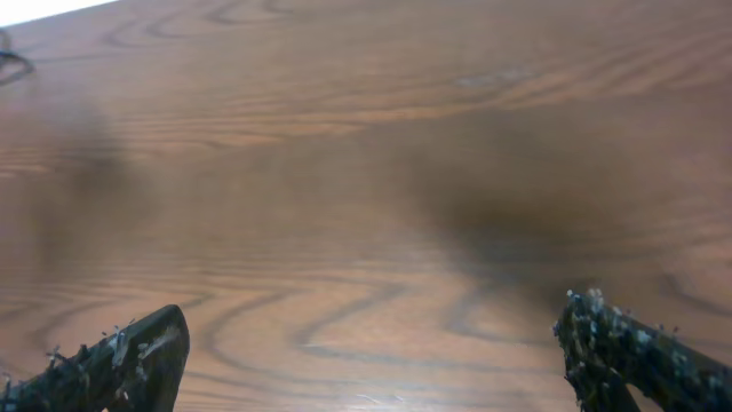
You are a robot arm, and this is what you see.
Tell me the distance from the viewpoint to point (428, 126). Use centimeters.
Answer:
40.3
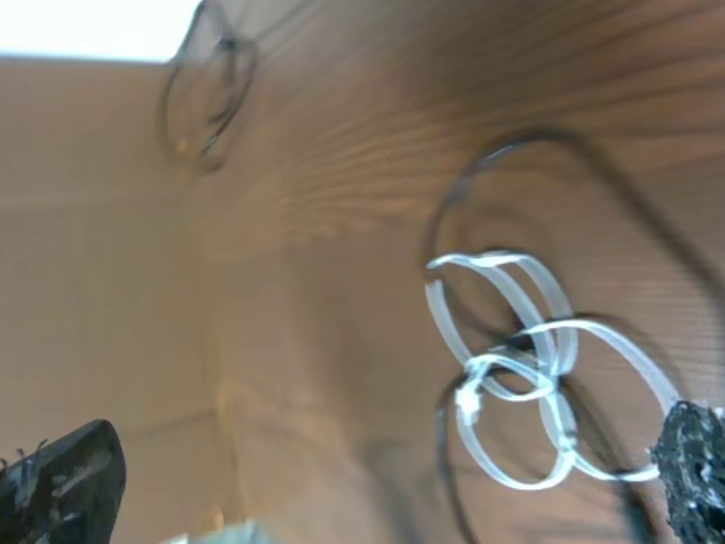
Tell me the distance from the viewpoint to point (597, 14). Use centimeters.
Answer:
24.8
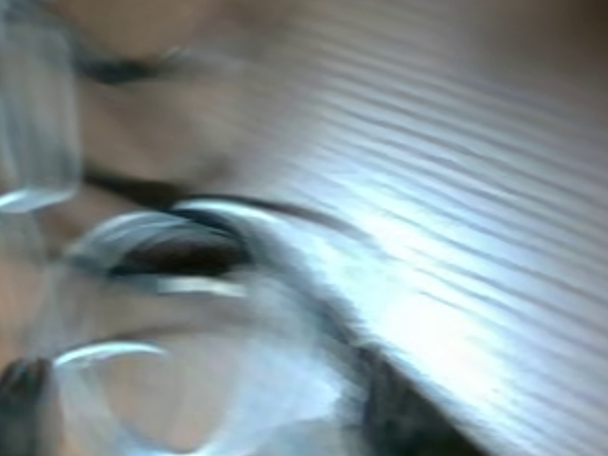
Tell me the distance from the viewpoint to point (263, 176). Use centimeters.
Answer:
17.8
